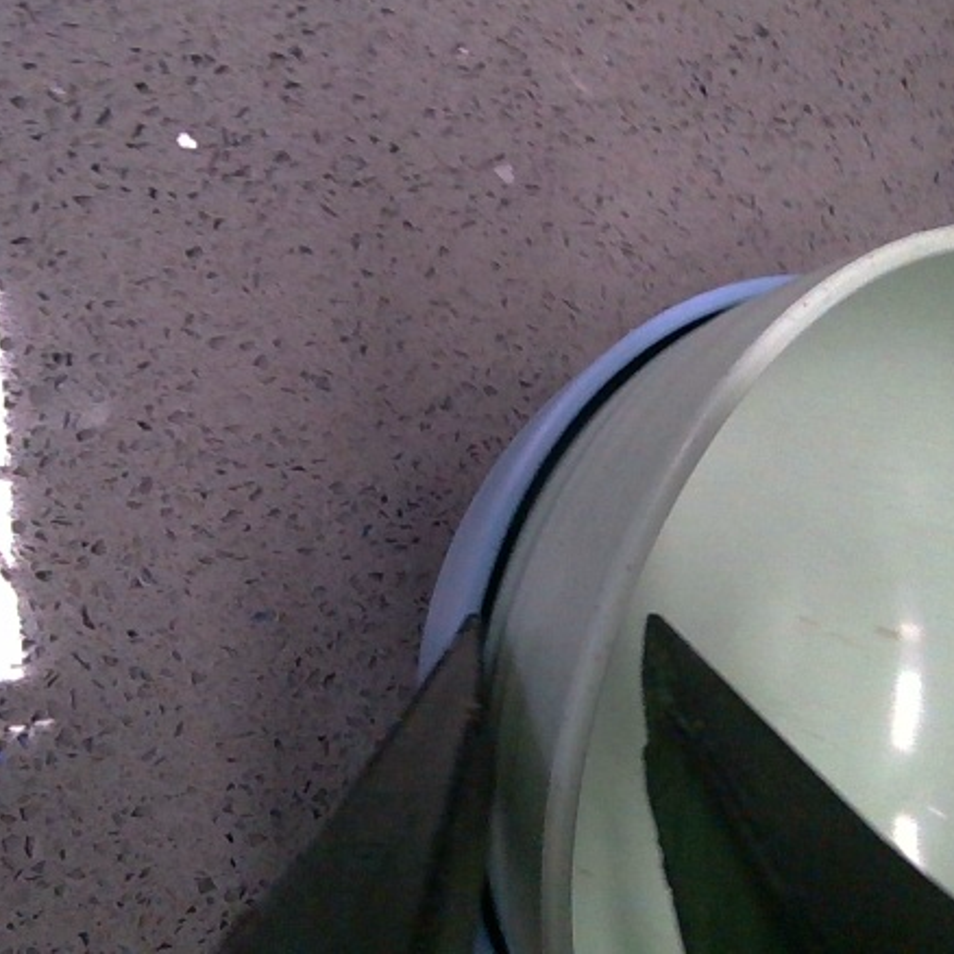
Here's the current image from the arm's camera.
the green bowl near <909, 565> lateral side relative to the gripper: right
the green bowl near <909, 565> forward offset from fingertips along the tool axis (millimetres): 58
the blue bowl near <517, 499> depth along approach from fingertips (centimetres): 1.7
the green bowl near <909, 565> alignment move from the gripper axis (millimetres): right 77, down 35
